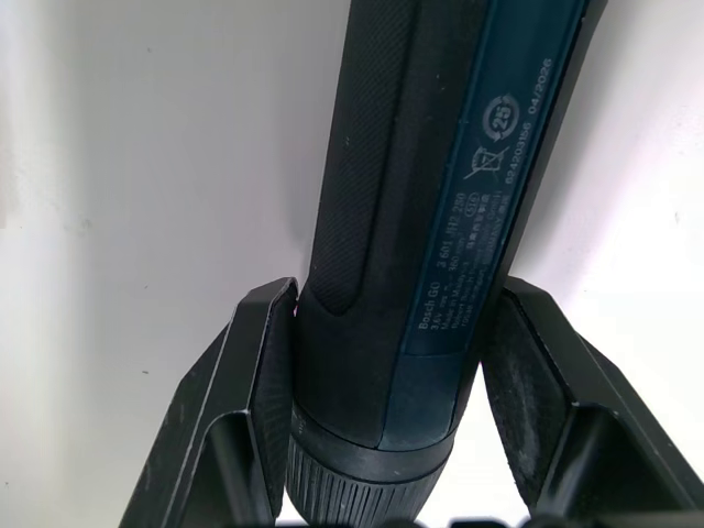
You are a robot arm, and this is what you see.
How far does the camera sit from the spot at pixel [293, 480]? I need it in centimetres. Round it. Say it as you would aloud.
ten centimetres
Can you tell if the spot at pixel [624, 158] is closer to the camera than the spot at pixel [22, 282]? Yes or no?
yes
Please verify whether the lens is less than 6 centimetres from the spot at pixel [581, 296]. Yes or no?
no
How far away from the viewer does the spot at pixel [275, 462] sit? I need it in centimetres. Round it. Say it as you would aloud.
seven centimetres
